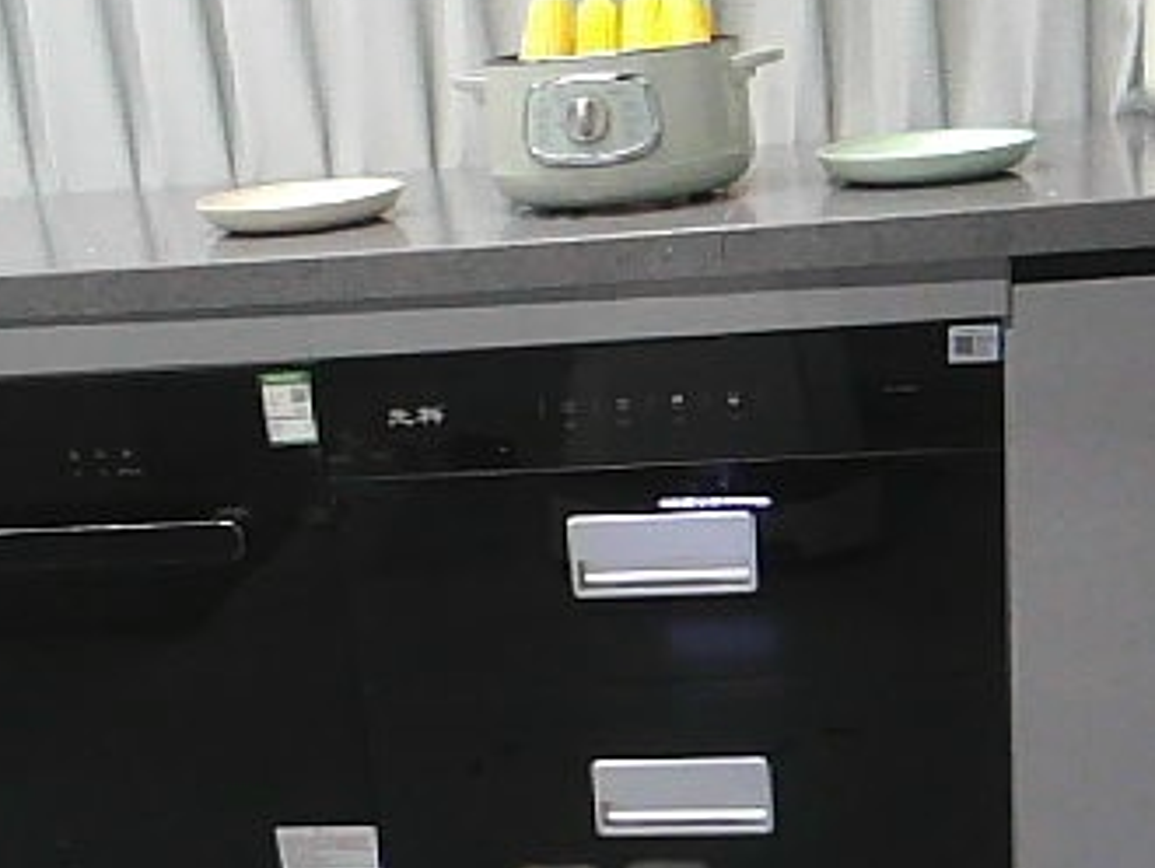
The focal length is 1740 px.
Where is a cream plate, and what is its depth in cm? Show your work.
Position in the image: (295, 204)
Opposite edges: (201, 216), (400, 198)
Size in pixels = sqrt((400 - 201)^2 + (216 - 198)^2) = 200 px
Real size: about 17.9 cm
Distance = focal length * real size / size in pixels = 1740 * 17.9 / 200 = 155.7 cm
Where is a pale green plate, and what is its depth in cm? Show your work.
Position in the image: (929, 159)
Opposite edges: (820, 164), (1030, 153)
Size in pixels = sqrt((1030 - 820)^2 + (164 - 153)^2) = 210 px
Real size: about 17.9 cm
Distance = focal length * real size / size in pixels = 1740 * 17.9 / 210 = 148.3 cm
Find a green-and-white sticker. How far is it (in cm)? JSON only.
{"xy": [292, 407], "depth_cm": 150.0}
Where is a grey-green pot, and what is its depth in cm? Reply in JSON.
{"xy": [610, 120], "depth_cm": 146.6}
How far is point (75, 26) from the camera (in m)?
2.05
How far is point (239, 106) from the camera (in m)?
2.05
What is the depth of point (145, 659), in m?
1.60
